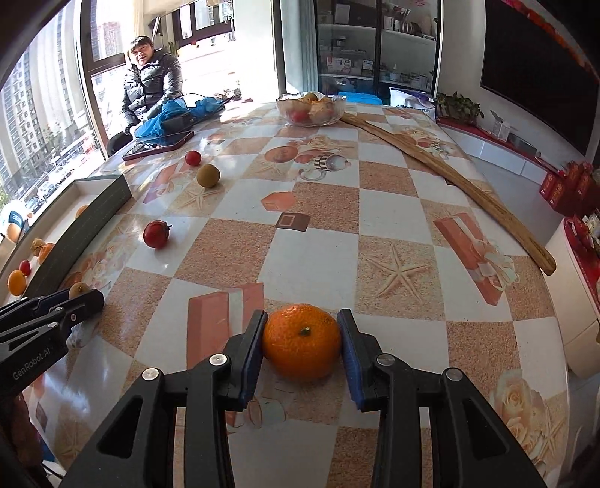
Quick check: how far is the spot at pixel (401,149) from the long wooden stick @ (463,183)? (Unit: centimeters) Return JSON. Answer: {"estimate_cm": 11.0}
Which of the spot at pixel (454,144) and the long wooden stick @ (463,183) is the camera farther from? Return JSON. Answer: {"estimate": "spot at pixel (454,144)"}
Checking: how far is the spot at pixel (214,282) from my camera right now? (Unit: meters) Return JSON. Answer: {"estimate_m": 0.148}
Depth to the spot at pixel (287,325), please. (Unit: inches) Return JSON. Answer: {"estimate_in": 3.7}
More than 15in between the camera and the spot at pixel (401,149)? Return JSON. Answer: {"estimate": false}
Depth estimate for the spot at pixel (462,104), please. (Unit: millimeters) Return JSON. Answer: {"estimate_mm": 1271}
